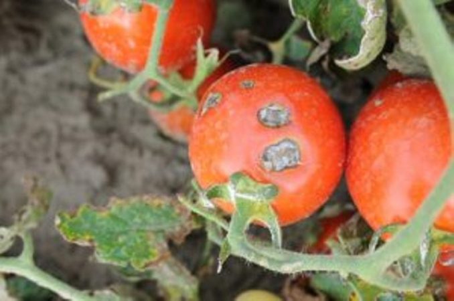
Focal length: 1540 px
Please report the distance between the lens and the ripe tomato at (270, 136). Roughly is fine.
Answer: 56 cm.
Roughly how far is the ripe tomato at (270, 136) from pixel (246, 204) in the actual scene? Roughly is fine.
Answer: 3 cm.
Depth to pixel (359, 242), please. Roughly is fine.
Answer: 61 cm.
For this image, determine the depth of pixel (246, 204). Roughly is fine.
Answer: 55 cm.
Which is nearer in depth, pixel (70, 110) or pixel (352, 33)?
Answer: Pixel (352, 33).
